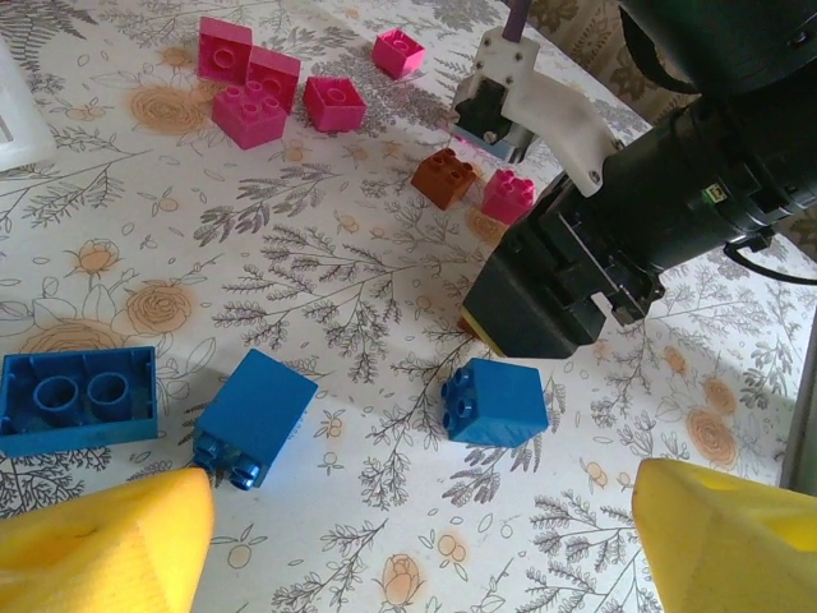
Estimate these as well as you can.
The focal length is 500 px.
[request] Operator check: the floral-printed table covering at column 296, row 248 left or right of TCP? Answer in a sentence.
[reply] The side of the gripper that the floral-printed table covering at column 296, row 248 is on is the left.
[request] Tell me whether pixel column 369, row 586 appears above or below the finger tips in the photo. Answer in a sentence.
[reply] Pixel column 369, row 586 appears below the finger tips in the photo.
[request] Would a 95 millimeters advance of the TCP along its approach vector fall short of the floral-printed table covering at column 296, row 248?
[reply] Yep
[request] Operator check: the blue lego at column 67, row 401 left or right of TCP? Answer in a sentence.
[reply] For alignment with the blue lego at column 67, row 401, the direction of travel is left.
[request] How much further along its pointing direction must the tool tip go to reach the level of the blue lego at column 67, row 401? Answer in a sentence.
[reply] Looking down the gripper's axis, the fingertips are behind the blue lego at column 67, row 401 by 7.9 centimeters.
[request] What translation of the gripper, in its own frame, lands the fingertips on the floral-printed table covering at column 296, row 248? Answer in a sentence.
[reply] The gripper should go 6.8 centimeters to the left, 2.0 centimeters down and 19.6 centimeters forward.
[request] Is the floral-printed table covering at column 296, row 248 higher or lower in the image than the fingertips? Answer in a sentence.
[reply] In the image, the floral-printed table covering at column 296, row 248 appears higher than the fingertips.
